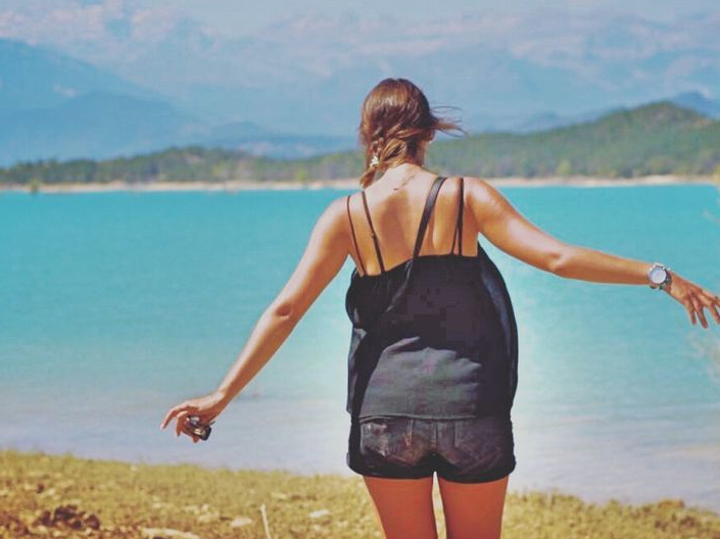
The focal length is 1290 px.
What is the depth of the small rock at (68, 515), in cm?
735.5
